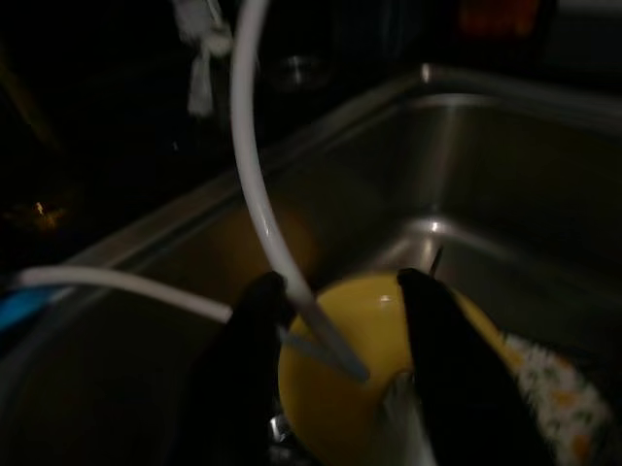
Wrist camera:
How far does the camera sit from the point at (x=540, y=318), in centimetres? Return JSON.
=> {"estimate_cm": 41.3}
How far does the camera sit from the point at (x=367, y=87), in centimetres? Return JSON.
=> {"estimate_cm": 40.0}
How far does the camera sit from the point at (x=570, y=405), in centimetres? Return JSON.
=> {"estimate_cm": 33.7}
